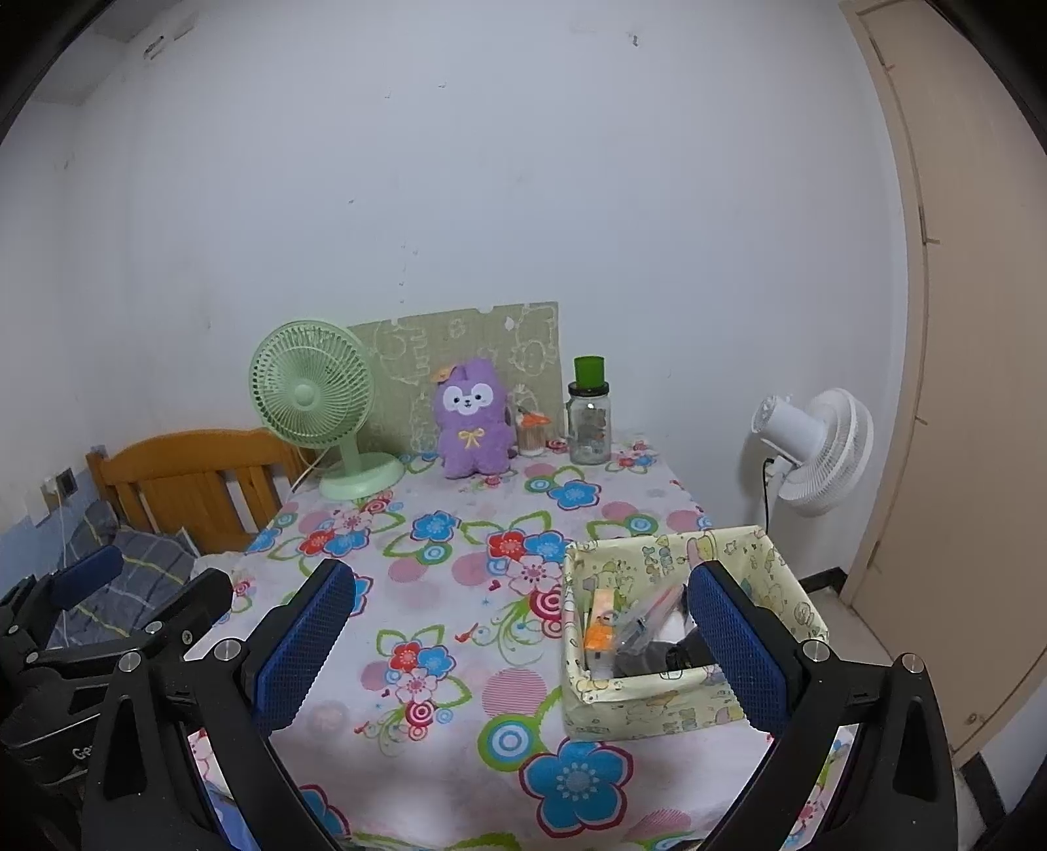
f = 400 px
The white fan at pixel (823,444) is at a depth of 65.6 cm.
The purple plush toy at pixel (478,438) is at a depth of 70.1 cm.
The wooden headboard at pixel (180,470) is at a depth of 78.9 cm.
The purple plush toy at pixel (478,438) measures 12.8 cm across.
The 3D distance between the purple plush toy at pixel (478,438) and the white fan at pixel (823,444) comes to 69.6 cm.
